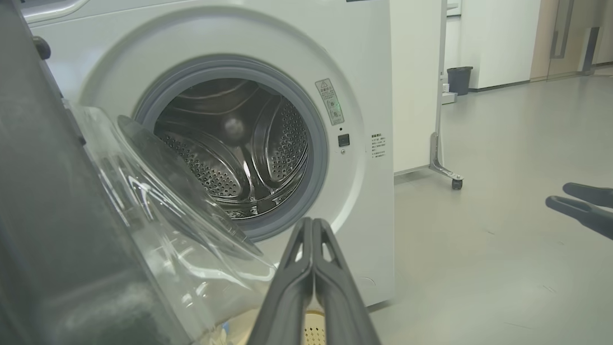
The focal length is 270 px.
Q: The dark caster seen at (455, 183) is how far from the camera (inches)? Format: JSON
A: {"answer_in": 48.3}
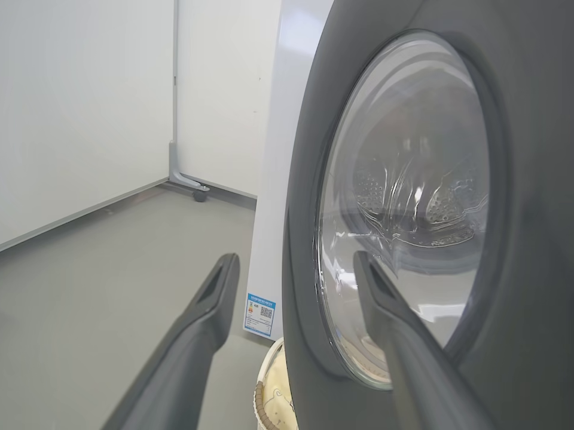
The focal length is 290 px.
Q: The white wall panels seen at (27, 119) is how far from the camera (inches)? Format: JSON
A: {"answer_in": 30.6}
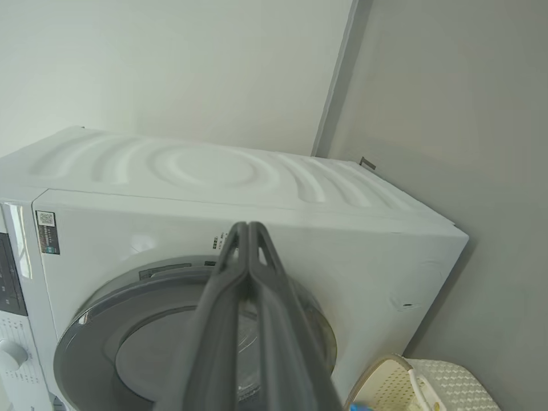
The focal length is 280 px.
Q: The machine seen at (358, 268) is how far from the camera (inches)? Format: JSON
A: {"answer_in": 18.5}
